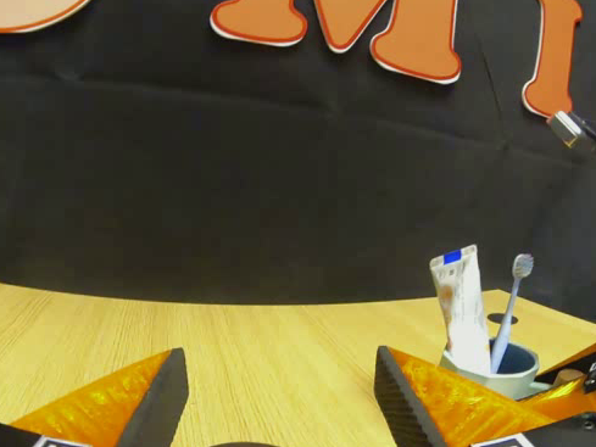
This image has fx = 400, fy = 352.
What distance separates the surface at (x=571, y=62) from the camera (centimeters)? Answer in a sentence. The z-distance from the camera to the surface at (x=571, y=62) is 55.0 cm.
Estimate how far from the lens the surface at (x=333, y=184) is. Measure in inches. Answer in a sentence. The depth of the surface at (x=333, y=184) is 20.2 in.
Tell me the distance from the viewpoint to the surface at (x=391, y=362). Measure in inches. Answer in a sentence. The depth of the surface at (x=391, y=362) is 5.4 in.
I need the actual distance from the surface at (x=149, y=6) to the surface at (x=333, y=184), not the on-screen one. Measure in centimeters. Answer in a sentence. The vector from the surface at (x=149, y=6) to the surface at (x=333, y=184) has a length of 35.4 cm.
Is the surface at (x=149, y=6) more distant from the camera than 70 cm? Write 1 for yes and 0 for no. 0
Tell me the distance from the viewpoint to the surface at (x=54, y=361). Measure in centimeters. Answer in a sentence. The surface at (x=54, y=361) lies at roughly 29.6 cm from the camera.
